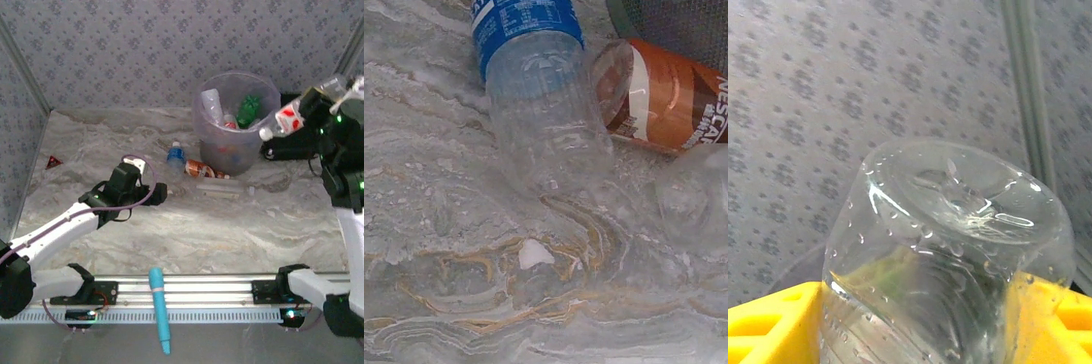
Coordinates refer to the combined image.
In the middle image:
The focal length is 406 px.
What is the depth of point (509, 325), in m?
0.23
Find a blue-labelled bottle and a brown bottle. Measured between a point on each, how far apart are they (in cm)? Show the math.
Blue-labelled bottle: pixel (532, 75), depth ≈ 21.3 cm
Brown bottle: pixel (682, 102), depth ≈ 23.3 cm
Gap across the image ≈ 8.8 cm
Depth gap = 23.3 - 21.3 = 2.0 cm
Straight-line distance = sqrt(gap across the image^2 + depth gap^2) = sqrt(8.8^2 + 2.0^2) = 9.0 cm
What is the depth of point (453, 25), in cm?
27.7
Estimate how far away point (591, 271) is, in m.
0.25
